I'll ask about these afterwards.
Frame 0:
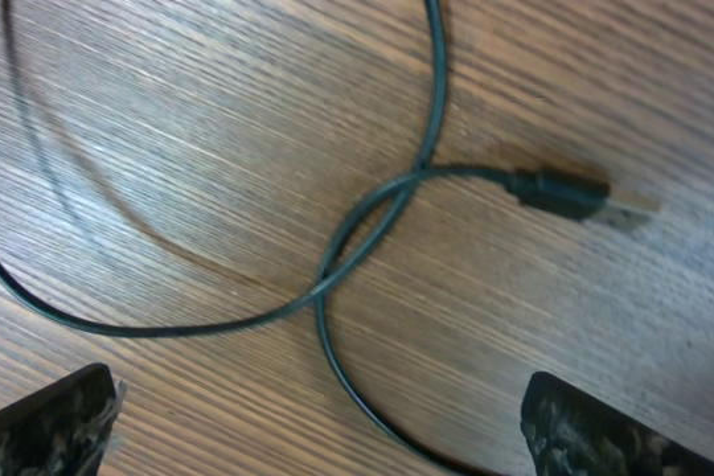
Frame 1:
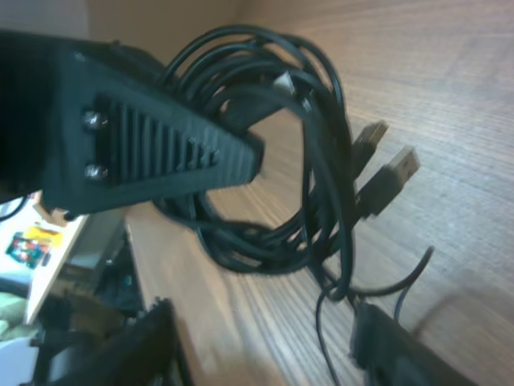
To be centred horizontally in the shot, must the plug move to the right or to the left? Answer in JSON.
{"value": "left"}
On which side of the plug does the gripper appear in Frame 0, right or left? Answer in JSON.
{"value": "left"}
